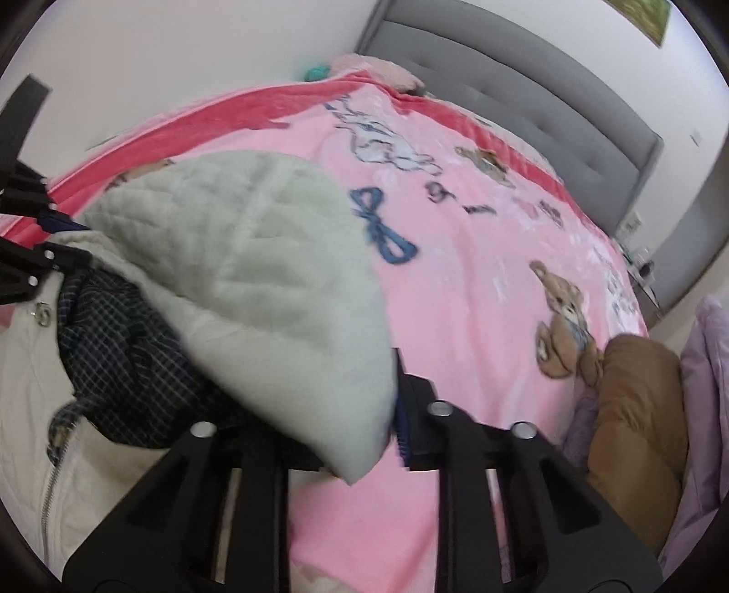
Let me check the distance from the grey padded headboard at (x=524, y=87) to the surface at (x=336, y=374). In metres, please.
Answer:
Approximately 1.407 m.
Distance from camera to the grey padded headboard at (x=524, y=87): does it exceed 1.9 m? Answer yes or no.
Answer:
no
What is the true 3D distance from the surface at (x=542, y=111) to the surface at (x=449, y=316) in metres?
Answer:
I get 1.244 m.
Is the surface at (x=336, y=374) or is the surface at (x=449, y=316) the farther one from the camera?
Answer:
Probably the surface at (x=449, y=316).
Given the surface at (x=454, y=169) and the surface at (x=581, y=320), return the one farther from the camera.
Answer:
The surface at (x=454, y=169) is further.
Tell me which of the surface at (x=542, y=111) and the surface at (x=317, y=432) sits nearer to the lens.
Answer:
The surface at (x=317, y=432).
